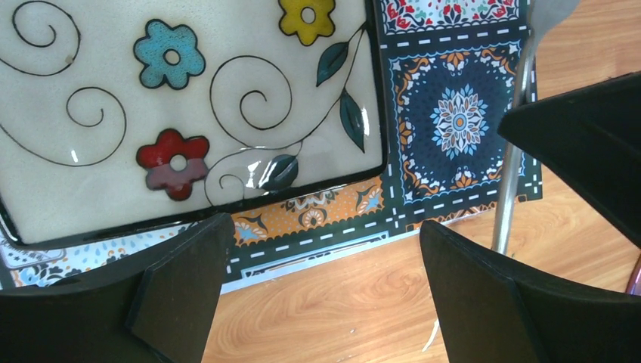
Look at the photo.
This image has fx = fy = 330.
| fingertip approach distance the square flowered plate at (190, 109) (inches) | 2.6 |
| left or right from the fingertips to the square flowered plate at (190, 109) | left |
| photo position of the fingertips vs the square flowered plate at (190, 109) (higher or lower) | lower |
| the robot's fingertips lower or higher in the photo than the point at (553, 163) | lower |
